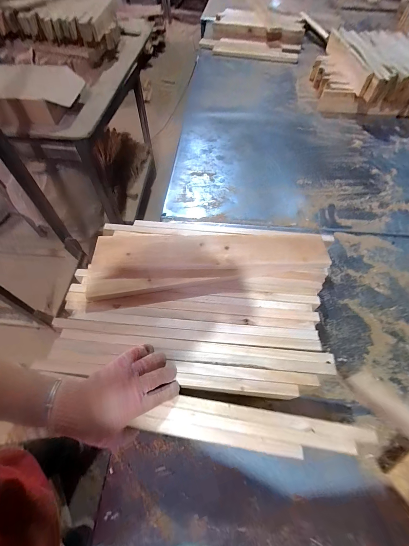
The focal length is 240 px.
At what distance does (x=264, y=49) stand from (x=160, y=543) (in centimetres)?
196.5

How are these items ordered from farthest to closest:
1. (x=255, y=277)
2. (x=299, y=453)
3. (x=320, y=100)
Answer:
(x=320, y=100) → (x=255, y=277) → (x=299, y=453)

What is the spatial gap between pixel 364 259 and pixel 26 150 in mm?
1386

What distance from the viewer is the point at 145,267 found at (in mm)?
494

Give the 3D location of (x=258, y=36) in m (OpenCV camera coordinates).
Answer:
(0.306, -1.347, 1.369)

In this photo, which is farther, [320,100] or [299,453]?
[320,100]

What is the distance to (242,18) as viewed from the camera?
1.424m

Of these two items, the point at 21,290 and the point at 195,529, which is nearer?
the point at 195,529

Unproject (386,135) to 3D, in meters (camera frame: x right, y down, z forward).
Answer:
(0.743, -0.561, 0.983)

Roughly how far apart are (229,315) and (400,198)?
764 mm

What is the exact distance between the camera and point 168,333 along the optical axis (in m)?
0.457

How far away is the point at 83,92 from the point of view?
1.063m

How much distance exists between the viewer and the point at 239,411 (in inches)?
15.42

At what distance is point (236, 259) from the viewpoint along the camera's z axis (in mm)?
506

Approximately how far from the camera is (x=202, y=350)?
17.43 inches

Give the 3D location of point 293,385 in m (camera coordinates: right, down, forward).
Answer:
(0.155, 0.195, 0.417)

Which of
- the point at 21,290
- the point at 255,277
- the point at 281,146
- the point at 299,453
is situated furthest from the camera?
the point at 21,290

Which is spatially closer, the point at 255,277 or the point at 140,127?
the point at 255,277

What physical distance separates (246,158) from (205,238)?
0.527 metres

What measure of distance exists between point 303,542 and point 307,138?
3.774 feet

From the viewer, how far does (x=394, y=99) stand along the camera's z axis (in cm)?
100.5

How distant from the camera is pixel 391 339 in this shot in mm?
548

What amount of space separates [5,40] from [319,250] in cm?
183.4
